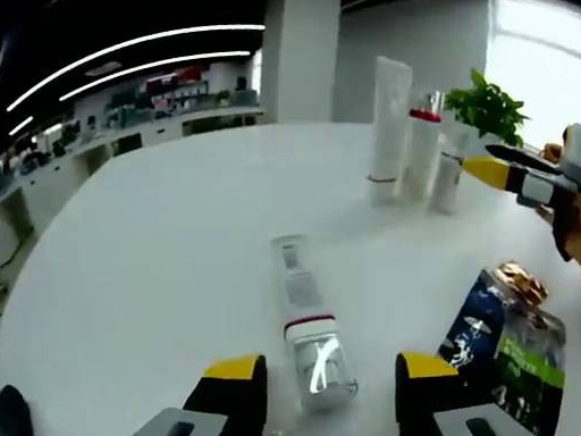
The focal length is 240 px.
I want to know how far the dark pouch seen at (508,340) is from the white tube seen at (386,131). In meters, please. Reply in plain English. They're about 0.25 m apart.
Could you estimate how far the white table seen at (153,254) is from the camera? In meters, please. Reply in plain English. Estimated at 0.21 m.
Judging from the image, how far is point (302,109) from the white table seen at (153,254)? In meters, please. Reply in plain English. About 2.86 m.
how far point (326,120) from point (342,204)
In meters, please. Reply in plain English. That's roughly 2.91 m.
